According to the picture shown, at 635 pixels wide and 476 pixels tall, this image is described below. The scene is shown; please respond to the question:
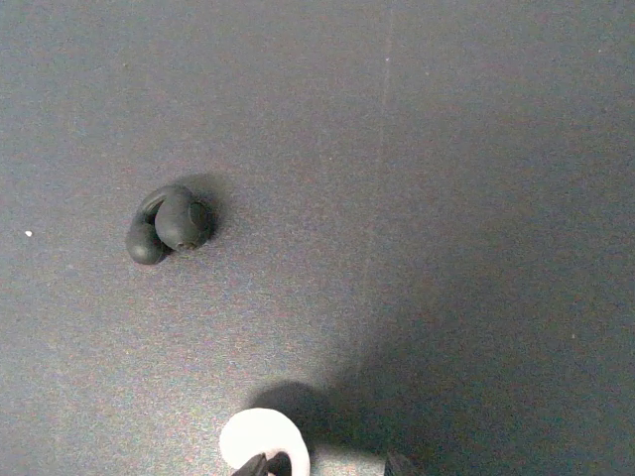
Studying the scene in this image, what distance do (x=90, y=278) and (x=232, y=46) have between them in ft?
0.291

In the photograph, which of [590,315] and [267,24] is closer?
[590,315]

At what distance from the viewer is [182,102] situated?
0.453ft

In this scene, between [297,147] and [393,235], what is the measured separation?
0.126 feet

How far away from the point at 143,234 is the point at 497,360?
10.2 centimetres

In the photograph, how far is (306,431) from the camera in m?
0.117

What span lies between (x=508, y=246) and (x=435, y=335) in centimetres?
2.9

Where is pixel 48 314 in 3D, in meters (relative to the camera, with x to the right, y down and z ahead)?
(-0.092, 0.026, 0.145)

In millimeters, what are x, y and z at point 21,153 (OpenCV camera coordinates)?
(-108, -31, 155)

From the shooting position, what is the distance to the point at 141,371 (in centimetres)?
13.3

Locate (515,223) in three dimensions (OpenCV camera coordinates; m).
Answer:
(0.050, -0.004, 0.108)

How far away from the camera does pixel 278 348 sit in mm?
122

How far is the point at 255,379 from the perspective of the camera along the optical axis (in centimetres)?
12.3

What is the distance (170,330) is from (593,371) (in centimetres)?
11.5

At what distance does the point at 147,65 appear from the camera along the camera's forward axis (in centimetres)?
14.3

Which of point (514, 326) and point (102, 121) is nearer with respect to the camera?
point (514, 326)

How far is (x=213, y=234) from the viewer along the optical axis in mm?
131

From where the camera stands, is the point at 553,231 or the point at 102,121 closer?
the point at 553,231

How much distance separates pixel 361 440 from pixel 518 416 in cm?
4.0

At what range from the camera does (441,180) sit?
0.114m

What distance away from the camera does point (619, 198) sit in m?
0.102
